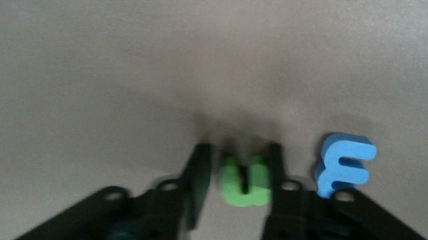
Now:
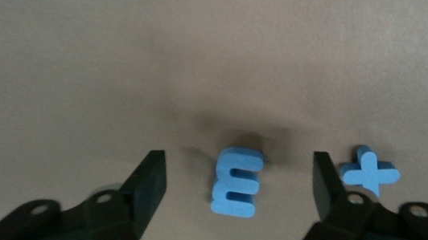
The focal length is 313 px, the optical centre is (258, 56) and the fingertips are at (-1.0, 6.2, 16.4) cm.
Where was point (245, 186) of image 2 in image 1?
[354, 176]
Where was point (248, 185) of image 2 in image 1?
[357, 174]
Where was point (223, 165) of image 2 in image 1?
[332, 153]
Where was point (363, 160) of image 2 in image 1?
out of view
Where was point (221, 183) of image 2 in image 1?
[328, 172]
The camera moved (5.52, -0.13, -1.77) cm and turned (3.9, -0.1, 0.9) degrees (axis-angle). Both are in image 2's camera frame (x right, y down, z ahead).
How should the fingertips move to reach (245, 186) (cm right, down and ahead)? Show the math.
Same point in image 1: (354, 176)
Lens distortion: small
Corrected for the turn = (354, 176) rotated by (-3.9, 0.1, -0.9) degrees = (359, 200)
Shift in x = 359 - 245 = 114 px
Pixels from centre = 359 - 258 = 101 px
Depth = (focal length * move right - pixels from centre * move ahead) / shift = (313 * 5.52 - 101 * (-1.77)) / 114 = (1727.76 - (-178.77)) / 114 = 1906.53 / 114 = 16.7 cm
Right of the camera = (x - centre x) * depth / focal length = (245 - 258) * 16.7 / 313 = -0.7 cm
Down from the camera = (y - centre y) * depth / focal length = (186 - 56) * 16.7 / 313 = 6.9 cm
From the fingertips = (right, down, depth) - fingertips = (-0.7, 6.9, 16.7) - (-1.0, 6.2, 16.4) = (0.3, 0.7, 0.3) cm
Would closing now pinch that exact spot? yes
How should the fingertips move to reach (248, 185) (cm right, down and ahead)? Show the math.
Same point in image 1: (357, 174)
Lens distortion: small
Corrected for the turn = (357, 174) rotated by (-3.9, 0.1, -0.9) degrees = (363, 197)
Shift in x = 363 - 248 = 115 px
Pixels from centre = 363 - 258 = 105 px
Depth = (focal length * move right - pixels from centre * move ahead) / shift = (313 * 5.52 - 105 * (-1.77)) / 115 = (1727.76 - (-185.85)) / 115 = 1913.61 / 115 = 16.6 cm
Right of the camera = (x - centre x) * depth / focal length = (248 - 258) * 16.6 / 313 = -0.5 cm
Down from the camera = (y - centre y) * depth / focal length = (185 - 56) * 16.6 / 313 = 6.8 cm
From the fingertips = (right, down, depth) - fingertips = (-0.5, 6.8, 16.6) - (-1.0, 6.2, 16.4) = (0.5, 0.6, 0.2) cm
Would closing now pinch that exact spot? yes
